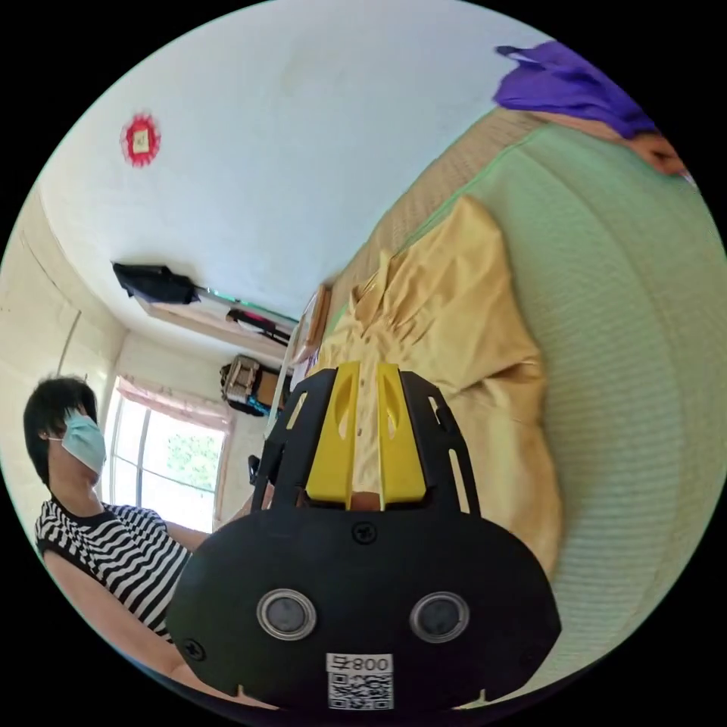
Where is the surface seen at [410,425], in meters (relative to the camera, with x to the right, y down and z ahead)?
(0.017, 0.022, 0.080)

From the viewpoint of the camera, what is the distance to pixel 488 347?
18.9 cm

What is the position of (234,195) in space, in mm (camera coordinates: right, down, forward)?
(-502, -654, 551)

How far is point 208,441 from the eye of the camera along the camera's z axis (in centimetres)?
264.6

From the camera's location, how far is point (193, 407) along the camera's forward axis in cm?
248.5

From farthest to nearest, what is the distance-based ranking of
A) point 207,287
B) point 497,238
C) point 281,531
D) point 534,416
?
1. point 207,287
2. point 497,238
3. point 534,416
4. point 281,531

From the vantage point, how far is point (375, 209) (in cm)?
61.5

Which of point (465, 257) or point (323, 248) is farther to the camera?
point (323, 248)

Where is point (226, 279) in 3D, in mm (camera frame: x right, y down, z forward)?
(-849, -540, 1054)

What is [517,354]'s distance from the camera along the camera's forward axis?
16.0cm

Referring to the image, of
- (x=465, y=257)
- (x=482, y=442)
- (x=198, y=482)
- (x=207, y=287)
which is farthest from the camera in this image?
(x=198, y=482)

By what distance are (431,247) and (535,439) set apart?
0.330 meters

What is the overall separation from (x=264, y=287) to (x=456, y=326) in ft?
3.951

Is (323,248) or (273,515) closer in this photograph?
(273,515)

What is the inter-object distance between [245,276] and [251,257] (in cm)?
19.1

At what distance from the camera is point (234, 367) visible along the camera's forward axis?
7.516 ft

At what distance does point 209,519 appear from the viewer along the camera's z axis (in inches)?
95.39

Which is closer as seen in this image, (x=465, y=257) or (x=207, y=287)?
(x=465, y=257)

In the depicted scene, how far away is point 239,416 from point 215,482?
122.3 centimetres

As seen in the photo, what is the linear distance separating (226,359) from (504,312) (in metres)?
3.214

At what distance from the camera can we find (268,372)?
2658 millimetres

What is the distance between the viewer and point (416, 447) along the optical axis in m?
0.072

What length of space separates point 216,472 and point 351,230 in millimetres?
3735
